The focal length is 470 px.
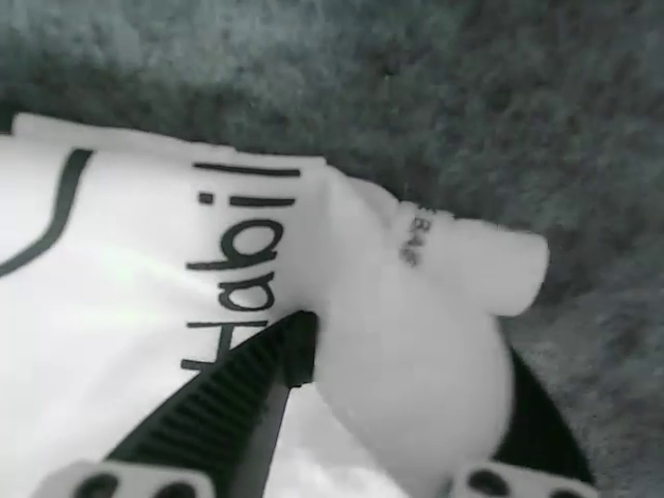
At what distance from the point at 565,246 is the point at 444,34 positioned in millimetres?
51

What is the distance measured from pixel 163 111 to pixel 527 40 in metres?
0.058

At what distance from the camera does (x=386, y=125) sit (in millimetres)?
79

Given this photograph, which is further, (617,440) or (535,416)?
(617,440)

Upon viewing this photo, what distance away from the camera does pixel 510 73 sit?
0.242ft

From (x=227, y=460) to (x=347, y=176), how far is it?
0.054m

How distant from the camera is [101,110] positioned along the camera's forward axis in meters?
0.077

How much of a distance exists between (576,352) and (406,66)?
0.085m

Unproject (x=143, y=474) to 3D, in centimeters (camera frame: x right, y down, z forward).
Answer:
(-3.0, 3.4, 7.1)

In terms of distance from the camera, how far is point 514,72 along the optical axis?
0.074 meters

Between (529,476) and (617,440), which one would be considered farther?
(617,440)

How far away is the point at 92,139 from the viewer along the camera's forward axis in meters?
0.079

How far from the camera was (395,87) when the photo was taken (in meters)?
0.075

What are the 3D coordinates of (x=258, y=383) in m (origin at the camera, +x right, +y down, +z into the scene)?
(-0.018, 0.028, 0.099)

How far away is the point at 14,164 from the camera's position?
0.258 feet

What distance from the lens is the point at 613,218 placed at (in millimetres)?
91

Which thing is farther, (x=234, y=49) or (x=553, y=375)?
(x=553, y=375)
